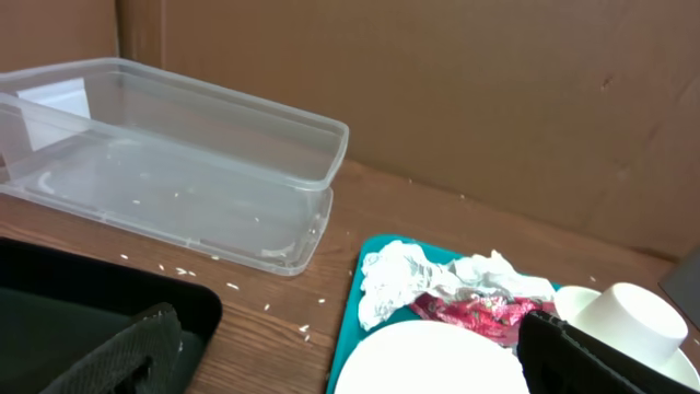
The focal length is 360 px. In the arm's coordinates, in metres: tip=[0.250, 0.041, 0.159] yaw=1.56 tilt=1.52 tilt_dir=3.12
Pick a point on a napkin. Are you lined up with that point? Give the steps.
Napkin: at (399, 278)
Where the gripper would land if lowered straight down: below the image
Error right in the image ~ 0.090 m
Error up in the image ~ 0.202 m
Image right, in the arm's axes = (cos(yaw), sin(yaw)) = (cos(1.56), sin(1.56)) = (0.011, 1.000)
Image up, in the arm's axes = (-sin(yaw), cos(yaw)) = (-1.000, 0.011)
Move = error right * image right + error up * image up = 0.090 * (0.011, 1.000) + 0.202 * (-1.000, 0.011) = (-0.201, 0.092) m
Goal = tip + move = (0.250, 0.041) + (-0.201, 0.092) = (0.049, 0.133) m
Length of the move = sqrt((-0.201)**2 + 0.092**2) = 0.221 m
Lined up (within 0.02 m)? 0.221 >= 0.02, so no
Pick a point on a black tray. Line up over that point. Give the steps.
Black tray: at (66, 317)
Where the gripper would land if lowered straight down: below the image
Error right in the image ~ -0.162 m
Error up in the image ~ 0.108 m
Image right, in the arm's axes = (cos(yaw), sin(yaw)) = (cos(1.56), sin(1.56)) = (0.011, 1.000)
Image up, in the arm's axes = (-sin(yaw), cos(yaw)) = (-1.000, 0.011)
Move = error right * image right + error up * image up = -0.162 * (0.011, 1.000) + 0.108 * (-1.000, 0.011) = (-0.110, -0.161) m
Goal = tip + move = (0.250, 0.041) + (-0.110, -0.161) = (0.140, -0.120) m
Length of the move = sqrt((-0.110)**2 + (-0.161)**2) = 0.195 m
Lined up already (within 0.02 m)? 0.195 >= 0.02, so no
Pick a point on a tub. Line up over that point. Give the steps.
Tub: at (174, 164)
Where the gripper would land if lowered straight down: below the image
Error right in the image ~ -0.134 m
Error up in the image ~ 0.212 m
Image right, in the arm's axes = (cos(yaw), sin(yaw)) = (cos(1.56), sin(1.56)) = (0.011, 1.000)
Image up, in the arm's axes = (-sin(yaw), cos(yaw)) = (-1.000, 0.011)
Move = error right * image right + error up * image up = -0.134 * (0.011, 1.000) + 0.212 * (-1.000, 0.011) = (-0.213, -0.132) m
Goal = tip + move = (0.250, 0.041) + (-0.213, -0.132) = (0.037, -0.091) m
Length of the move = sqrt((-0.213)**2 + (-0.132)**2) = 0.251 m
Lined up already (within 0.02 m)? 0.251 >= 0.02, so no
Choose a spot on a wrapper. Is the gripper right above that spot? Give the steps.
Wrapper: at (476, 312)
Where the gripper would land if lowered straight down: below the image
Error right in the image ~ 0.160 m
Error up in the image ~ 0.171 m
Image right, in the arm's axes = (cos(yaw), sin(yaw)) = (cos(1.56), sin(1.56)) = (0.011, 1.000)
Image up, in the arm's axes = (-sin(yaw), cos(yaw)) = (-1.000, 0.011)
Move = error right * image right + error up * image up = 0.160 * (0.011, 1.000) + 0.171 * (-1.000, 0.011) = (-0.169, 0.162) m
Goal = tip + move = (0.250, 0.041) + (-0.169, 0.162) = (0.081, 0.203) m
Length of the move = sqrt((-0.169)**2 + 0.162**2) = 0.234 m
Lined up (within 0.02 m)? 0.234 >= 0.02, so no
